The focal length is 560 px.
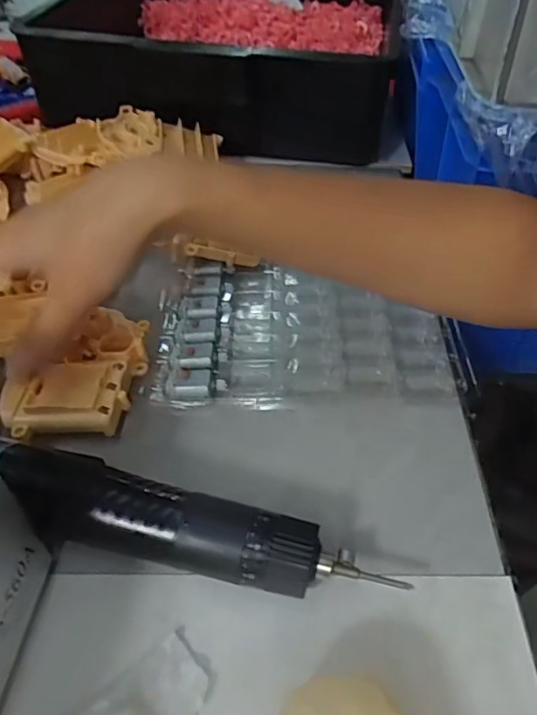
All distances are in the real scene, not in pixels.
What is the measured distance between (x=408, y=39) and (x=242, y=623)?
447 millimetres

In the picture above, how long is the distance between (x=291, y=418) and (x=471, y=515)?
11.4cm

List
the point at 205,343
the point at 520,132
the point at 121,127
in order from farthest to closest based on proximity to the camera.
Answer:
the point at 121,127, the point at 205,343, the point at 520,132

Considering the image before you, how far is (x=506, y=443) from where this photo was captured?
571mm

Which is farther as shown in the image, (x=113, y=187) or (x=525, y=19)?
(x=525, y=19)

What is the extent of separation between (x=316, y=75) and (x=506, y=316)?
28.7 centimetres

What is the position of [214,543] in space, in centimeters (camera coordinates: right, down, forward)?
(-2.4, 8.4, 25.6)

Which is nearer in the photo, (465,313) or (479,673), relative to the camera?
(479,673)

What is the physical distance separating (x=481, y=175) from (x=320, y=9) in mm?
657

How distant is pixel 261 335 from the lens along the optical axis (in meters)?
0.384

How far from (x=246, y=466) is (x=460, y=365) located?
0.152 meters

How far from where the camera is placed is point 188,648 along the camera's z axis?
9.82 inches

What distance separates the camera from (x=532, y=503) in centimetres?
60.4

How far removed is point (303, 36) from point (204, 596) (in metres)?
0.767

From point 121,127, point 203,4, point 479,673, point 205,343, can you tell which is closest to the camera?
point 479,673

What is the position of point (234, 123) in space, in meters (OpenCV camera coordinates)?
(-0.031, -0.219, 0.521)

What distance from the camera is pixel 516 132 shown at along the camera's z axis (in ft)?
0.998

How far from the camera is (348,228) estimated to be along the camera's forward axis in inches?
10.54

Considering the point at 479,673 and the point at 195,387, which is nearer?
the point at 479,673

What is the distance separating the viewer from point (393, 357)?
14.66 inches

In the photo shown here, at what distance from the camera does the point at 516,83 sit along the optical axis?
1.006 ft

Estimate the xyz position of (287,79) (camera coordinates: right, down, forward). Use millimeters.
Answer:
(17, -239, 477)

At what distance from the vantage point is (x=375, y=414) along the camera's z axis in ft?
1.107
